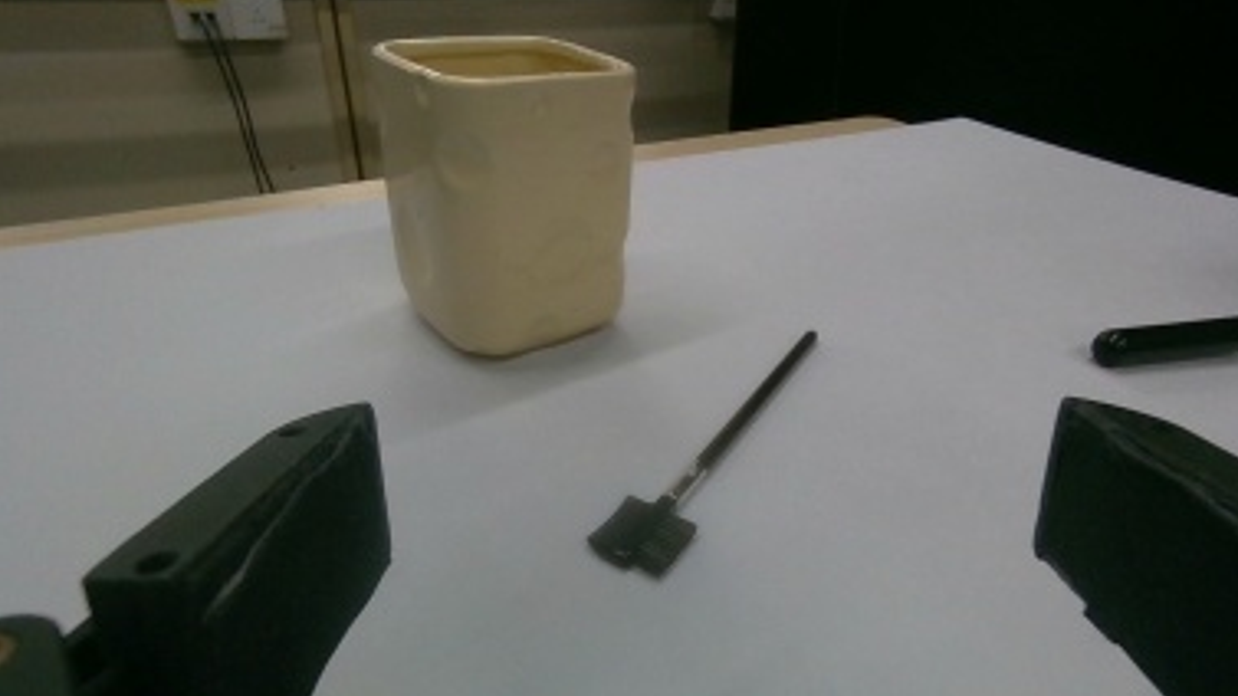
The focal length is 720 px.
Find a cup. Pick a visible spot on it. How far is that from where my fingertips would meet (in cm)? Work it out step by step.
Where the fingertips would meet: pixel (702, 431), depth ≈ 11.4 cm
Cup: pixel (507, 139), depth ≈ 23.9 cm
Forward = object depth − fingertip depth = 23.9 − 11.4 = 12.5 cm
Right of the fingertips ≈ -5.5 cm
Down from the fingertips ≈ -9.0 cm
Distance = √(forward² + right² + down²) = √(12.5² + (-5.5)² + (-9.0)²) = 16.4 cm
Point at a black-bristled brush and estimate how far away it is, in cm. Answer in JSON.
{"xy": [641, 540], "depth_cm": 21.4}
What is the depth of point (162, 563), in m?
0.060
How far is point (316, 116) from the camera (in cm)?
135.4
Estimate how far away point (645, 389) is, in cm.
28.4
